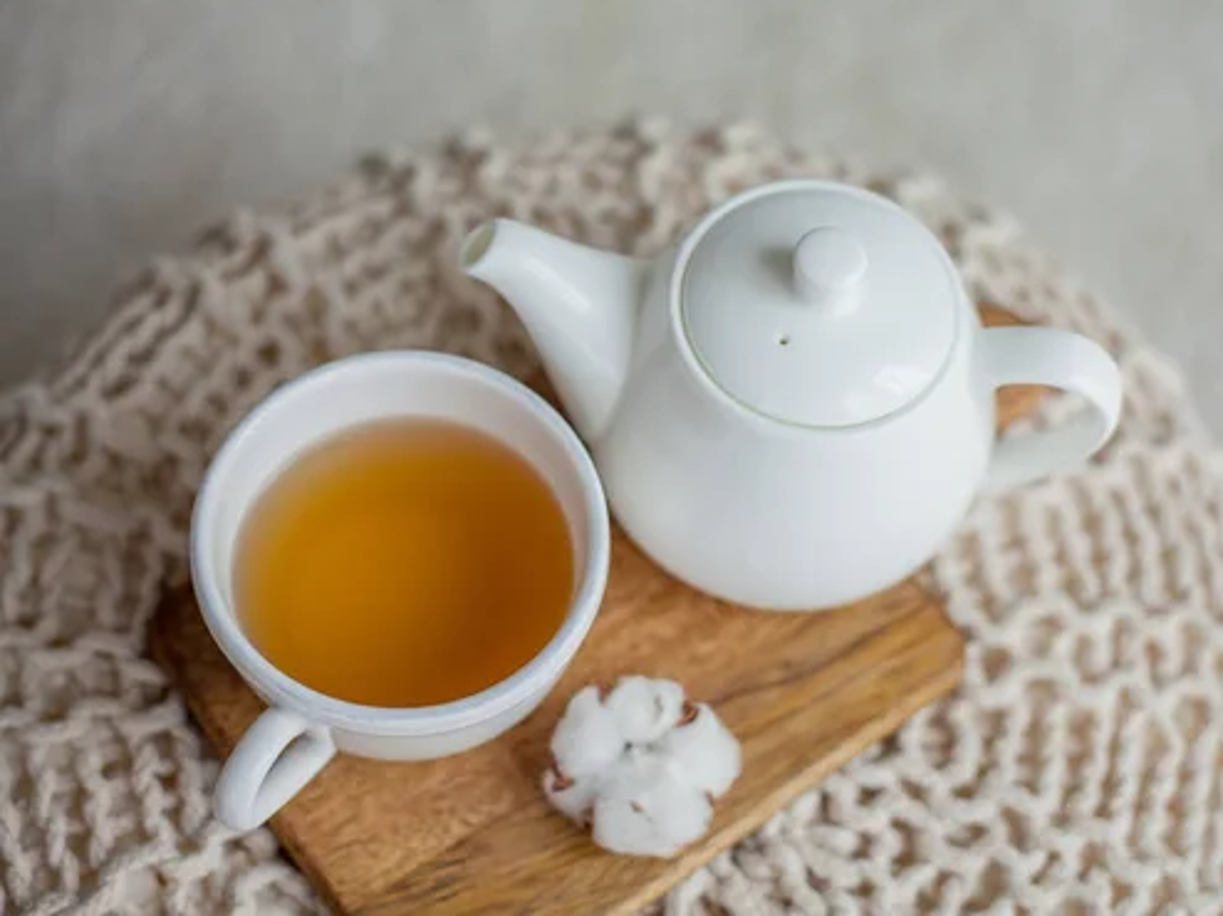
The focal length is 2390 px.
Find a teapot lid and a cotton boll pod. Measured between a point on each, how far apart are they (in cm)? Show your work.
Teapot lid: pixel (818, 303), depth ≈ 58.9 cm
Cotton boll pod: pixel (639, 766), depth ≈ 62.7 cm
Gap in the image plane ≈ 12.8 cm
Depth gap = 62.7 - 58.9 = 3.8 cm
Distance = √(gap in the image plane² + depth gap²) = √(12.8² + 3.8²) = 13.4 cm
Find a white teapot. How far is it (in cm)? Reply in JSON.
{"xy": [788, 389], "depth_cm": 59.5}
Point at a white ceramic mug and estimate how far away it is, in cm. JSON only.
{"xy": [335, 719], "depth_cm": 57.9}
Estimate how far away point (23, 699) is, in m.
0.659
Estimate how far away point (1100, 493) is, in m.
0.742
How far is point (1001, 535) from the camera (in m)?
0.727
